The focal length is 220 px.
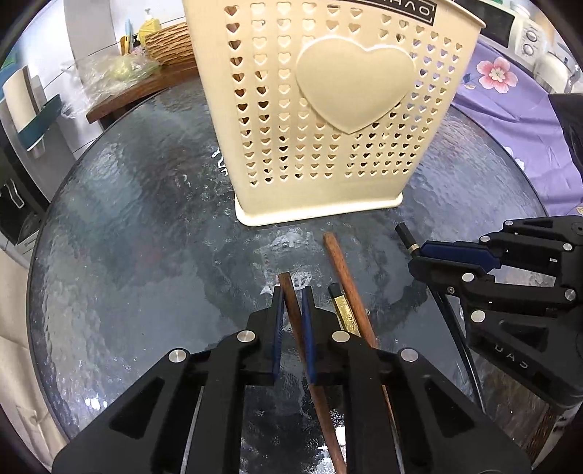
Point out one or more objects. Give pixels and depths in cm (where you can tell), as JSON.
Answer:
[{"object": "gold band", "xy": [341, 306]}, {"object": "round glass table", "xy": [128, 237]}, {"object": "woven basket", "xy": [171, 40]}, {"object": "brown wooden chopstick", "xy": [288, 292], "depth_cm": 12.8}, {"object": "cream utensil holder", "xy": [321, 109], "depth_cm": 8.8}]

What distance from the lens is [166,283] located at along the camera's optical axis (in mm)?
133

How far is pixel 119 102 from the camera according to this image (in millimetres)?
406

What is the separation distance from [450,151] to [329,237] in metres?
0.224

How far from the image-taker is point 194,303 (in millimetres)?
127

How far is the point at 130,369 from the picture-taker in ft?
0.324

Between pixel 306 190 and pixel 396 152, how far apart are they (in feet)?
0.205

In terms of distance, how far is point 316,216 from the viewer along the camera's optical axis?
157mm

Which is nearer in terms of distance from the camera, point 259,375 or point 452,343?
point 259,375

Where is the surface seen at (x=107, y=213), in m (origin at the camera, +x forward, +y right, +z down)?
(0.166, -0.181, -0.022)

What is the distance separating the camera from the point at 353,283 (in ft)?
0.417

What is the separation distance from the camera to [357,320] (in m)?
0.115

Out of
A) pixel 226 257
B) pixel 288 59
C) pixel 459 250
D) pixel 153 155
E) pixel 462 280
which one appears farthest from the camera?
pixel 153 155

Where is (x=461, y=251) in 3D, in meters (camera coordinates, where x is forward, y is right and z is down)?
(0.107, 0.104, 0.009)

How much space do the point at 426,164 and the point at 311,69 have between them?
19.1cm

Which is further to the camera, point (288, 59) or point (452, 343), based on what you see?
point (452, 343)

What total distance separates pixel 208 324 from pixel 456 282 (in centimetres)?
14.2

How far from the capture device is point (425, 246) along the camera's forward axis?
5.25 inches
